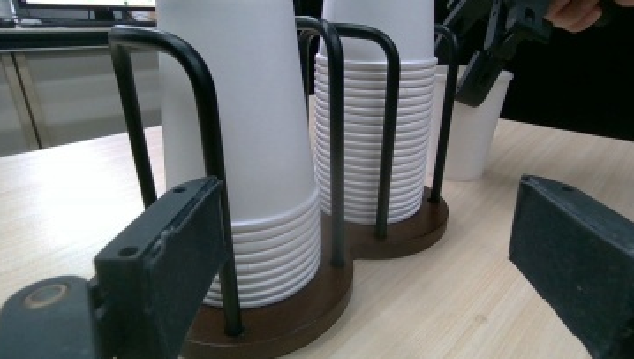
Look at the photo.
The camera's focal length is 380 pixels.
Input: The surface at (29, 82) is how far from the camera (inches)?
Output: around 52.3 in
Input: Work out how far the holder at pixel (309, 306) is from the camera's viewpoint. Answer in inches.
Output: around 7.0 in
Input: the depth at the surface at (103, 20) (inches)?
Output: around 67.5 in
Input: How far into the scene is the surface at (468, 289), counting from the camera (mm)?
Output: around 204 mm
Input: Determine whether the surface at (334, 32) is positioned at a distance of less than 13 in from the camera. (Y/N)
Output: Y
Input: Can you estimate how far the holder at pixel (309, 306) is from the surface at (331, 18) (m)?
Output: around 0.152 m
